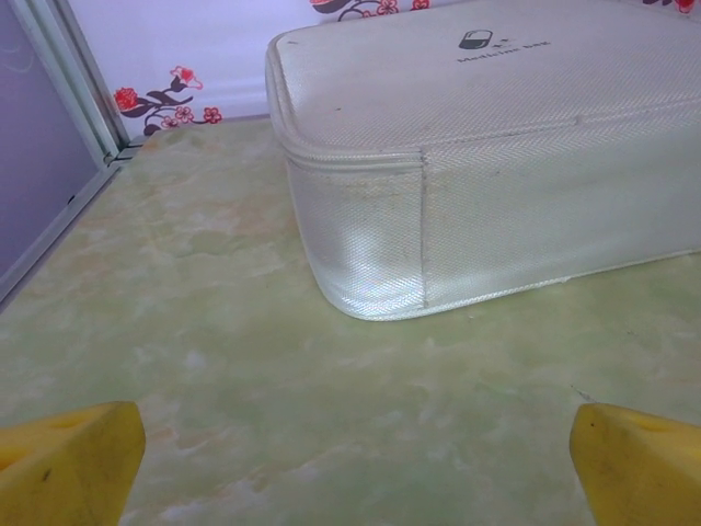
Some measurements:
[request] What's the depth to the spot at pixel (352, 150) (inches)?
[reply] 6.5 inches
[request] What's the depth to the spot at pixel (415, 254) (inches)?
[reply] 7.5 inches
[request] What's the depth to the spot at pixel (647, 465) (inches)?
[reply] 2.8 inches
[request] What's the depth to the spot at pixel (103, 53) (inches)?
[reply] 17.6 inches
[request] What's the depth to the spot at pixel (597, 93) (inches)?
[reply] 7.3 inches
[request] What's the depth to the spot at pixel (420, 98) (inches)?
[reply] 7.7 inches
